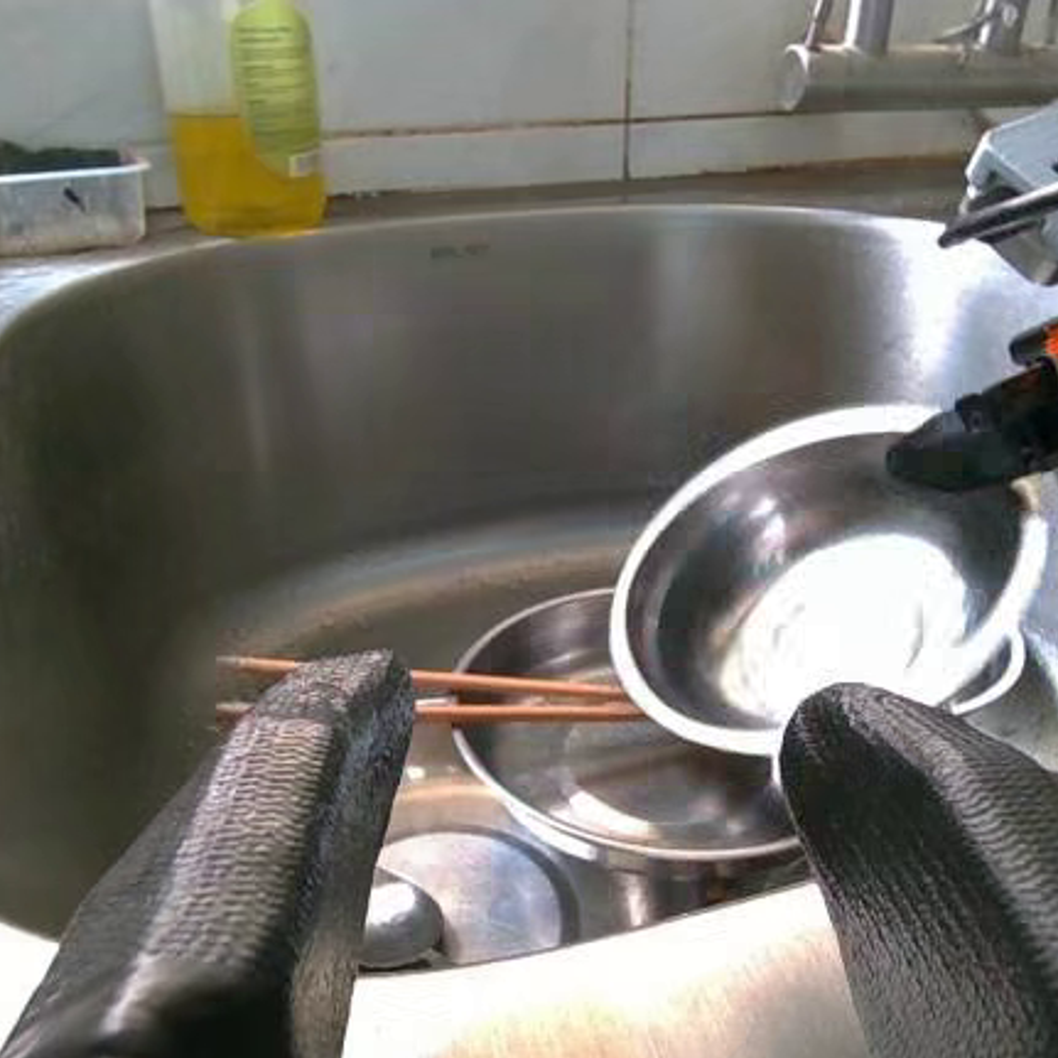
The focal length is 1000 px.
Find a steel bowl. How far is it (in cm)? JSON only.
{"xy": [801, 570], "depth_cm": 38.6}
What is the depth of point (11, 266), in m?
0.418
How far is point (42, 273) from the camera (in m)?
0.411
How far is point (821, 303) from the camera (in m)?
0.526
